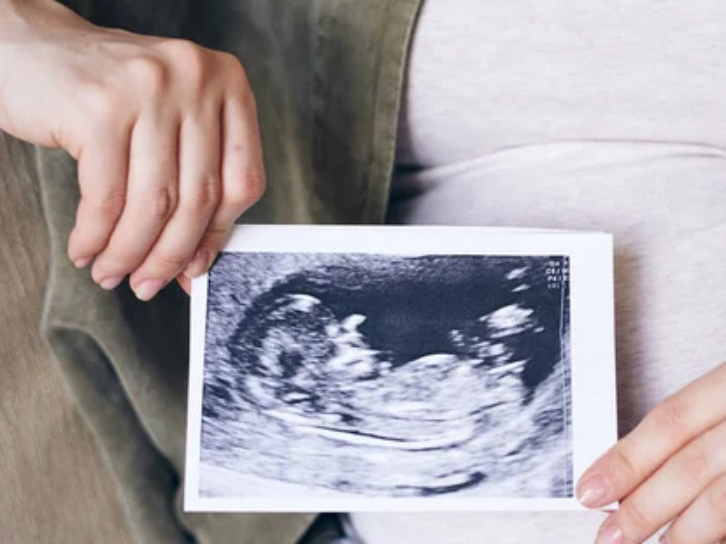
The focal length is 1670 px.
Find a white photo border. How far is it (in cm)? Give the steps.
Pixel: (441, 243)
Opposite edges: (192, 386), (612, 327)
Apparent span = sqrt((612 - 192)^2 + (386 - 327)^2) = 424 px
True span ≈ 14.7 cm
Distance = focal length * true span / apparent span = 1670 * 14.7 / 424 = 57.9 cm
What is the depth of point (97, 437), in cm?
66.7
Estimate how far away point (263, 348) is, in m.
0.58
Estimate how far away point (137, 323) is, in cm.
64.9
